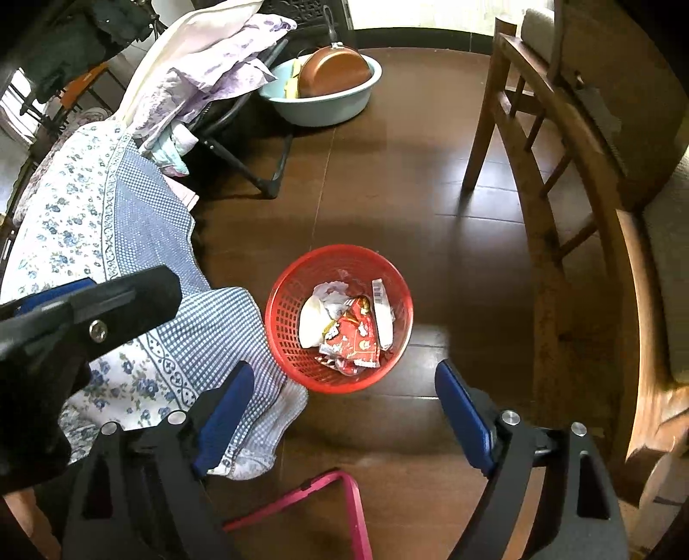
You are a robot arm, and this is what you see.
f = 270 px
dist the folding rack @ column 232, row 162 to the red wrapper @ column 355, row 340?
Approximately 49 centimetres

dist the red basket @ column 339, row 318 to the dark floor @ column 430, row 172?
Approximately 47 centimetres

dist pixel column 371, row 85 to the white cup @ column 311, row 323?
Approximately 67 centimetres

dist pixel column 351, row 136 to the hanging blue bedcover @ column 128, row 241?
Approximately 66 centimetres

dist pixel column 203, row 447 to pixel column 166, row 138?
Approximately 60 centimetres

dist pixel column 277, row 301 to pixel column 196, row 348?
Approximately 16 centimetres

